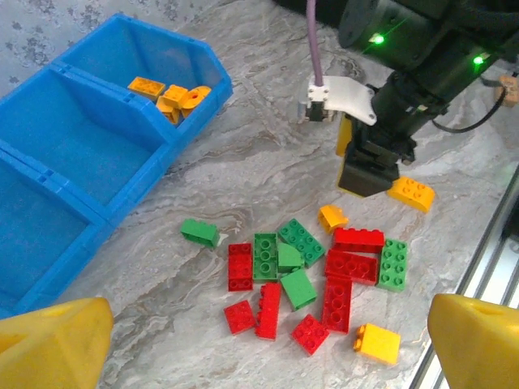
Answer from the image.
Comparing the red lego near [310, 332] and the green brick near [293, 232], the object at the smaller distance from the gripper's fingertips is the red lego.
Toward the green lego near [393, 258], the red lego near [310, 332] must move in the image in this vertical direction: up.
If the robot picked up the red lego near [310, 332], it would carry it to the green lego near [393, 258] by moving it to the right in the frame.
